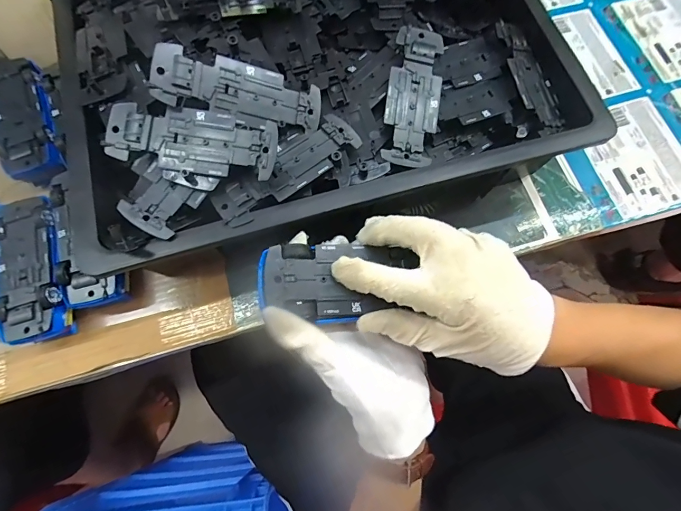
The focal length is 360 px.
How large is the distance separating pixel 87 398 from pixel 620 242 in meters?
1.446

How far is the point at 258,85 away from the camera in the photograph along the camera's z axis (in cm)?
29.0

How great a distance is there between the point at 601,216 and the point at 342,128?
29.6 cm

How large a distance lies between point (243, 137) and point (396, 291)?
163 mm

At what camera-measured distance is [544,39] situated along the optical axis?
34.6 cm

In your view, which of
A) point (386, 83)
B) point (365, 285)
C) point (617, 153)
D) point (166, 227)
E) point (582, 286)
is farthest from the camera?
point (582, 286)

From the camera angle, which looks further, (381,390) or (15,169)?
(15,169)

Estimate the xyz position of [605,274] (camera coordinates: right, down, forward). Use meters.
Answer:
(0.816, 0.059, 1.118)

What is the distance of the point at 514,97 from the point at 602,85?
0.202 m

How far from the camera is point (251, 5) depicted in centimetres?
33.4

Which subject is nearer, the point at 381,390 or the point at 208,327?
the point at 381,390

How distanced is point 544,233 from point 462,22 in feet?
0.797

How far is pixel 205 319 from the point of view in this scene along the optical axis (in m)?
0.351

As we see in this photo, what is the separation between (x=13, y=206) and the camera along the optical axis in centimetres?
33.5

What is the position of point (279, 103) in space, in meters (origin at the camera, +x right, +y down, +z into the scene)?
(-0.050, -0.124, 0.297)

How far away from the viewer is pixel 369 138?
31.4 centimetres

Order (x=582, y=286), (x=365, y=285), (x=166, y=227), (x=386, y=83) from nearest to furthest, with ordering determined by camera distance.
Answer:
(x=365, y=285)
(x=166, y=227)
(x=386, y=83)
(x=582, y=286)

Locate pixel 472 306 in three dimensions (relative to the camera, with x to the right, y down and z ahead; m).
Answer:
(0.075, 0.029, 0.207)

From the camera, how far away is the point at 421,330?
237 mm

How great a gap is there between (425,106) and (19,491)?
2.816 feet

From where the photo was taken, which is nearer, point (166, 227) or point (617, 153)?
point (166, 227)

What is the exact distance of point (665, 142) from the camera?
0.418 m

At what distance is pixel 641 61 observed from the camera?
1.501 feet
